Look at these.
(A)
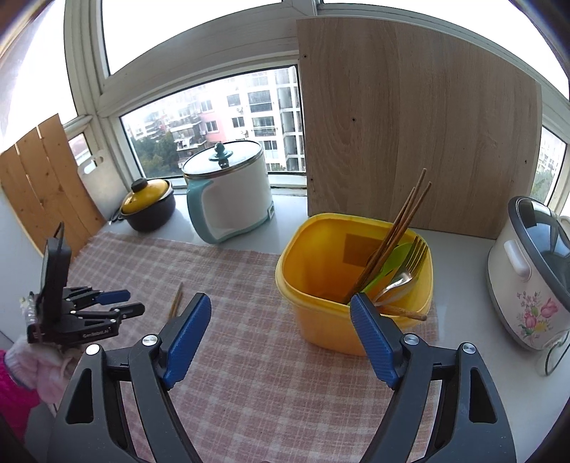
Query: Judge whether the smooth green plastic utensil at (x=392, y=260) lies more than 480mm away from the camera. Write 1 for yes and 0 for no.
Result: 0
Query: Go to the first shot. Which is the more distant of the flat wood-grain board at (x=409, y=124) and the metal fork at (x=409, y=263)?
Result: the flat wood-grain board
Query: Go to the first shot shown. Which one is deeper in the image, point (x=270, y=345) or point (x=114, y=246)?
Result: point (x=114, y=246)
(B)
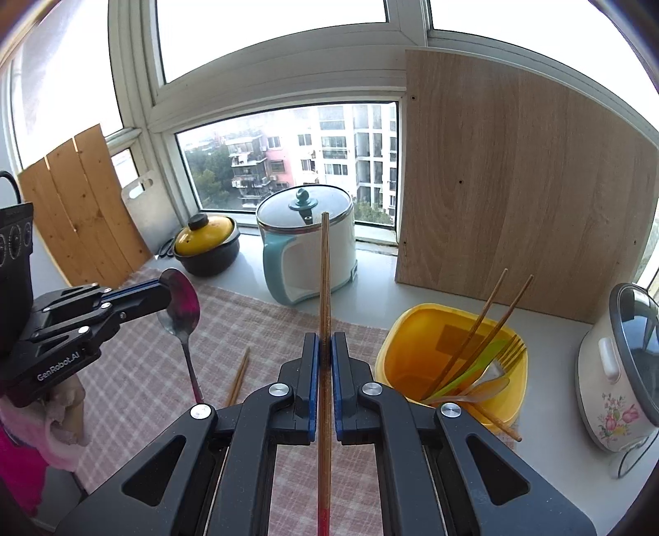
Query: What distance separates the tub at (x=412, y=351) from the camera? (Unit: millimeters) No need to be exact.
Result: approximately 281mm
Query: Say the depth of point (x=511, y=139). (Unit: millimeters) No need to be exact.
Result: approximately 252mm
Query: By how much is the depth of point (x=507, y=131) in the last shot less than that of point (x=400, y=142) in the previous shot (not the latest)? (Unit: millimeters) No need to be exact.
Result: 71mm
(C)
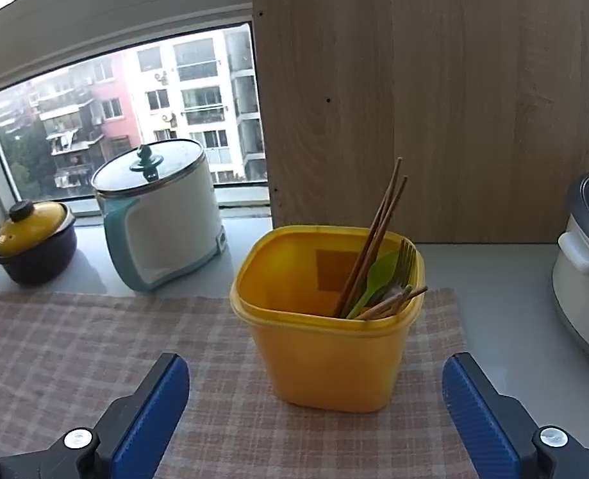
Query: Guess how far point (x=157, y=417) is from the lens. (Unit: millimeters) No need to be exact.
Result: approximately 93mm
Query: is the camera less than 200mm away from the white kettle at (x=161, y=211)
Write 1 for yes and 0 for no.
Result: 0
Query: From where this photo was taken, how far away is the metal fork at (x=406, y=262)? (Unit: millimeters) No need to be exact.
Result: approximately 319mm
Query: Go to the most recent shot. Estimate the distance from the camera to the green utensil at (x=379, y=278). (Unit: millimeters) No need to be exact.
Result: approximately 339mm
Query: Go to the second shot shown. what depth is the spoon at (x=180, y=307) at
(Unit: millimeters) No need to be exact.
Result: approximately 156mm
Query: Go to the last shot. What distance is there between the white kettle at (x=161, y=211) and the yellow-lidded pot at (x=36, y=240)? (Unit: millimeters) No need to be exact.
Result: approximately 247mm
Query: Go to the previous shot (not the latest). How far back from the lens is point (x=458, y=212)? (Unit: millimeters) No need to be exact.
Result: approximately 351mm
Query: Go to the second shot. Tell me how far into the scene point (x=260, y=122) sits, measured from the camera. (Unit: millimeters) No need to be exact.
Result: approximately 497mm
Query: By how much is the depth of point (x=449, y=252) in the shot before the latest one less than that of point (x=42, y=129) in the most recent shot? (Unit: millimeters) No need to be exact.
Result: 274mm
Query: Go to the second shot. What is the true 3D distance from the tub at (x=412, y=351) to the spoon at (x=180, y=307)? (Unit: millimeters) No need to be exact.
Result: approximately 250mm
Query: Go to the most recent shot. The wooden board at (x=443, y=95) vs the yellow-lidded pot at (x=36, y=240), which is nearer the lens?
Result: the wooden board
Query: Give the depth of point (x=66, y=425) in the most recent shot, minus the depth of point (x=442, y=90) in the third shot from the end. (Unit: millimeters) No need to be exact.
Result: 112mm
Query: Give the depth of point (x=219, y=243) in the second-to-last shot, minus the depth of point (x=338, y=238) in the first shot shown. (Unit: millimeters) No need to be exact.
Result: 246mm
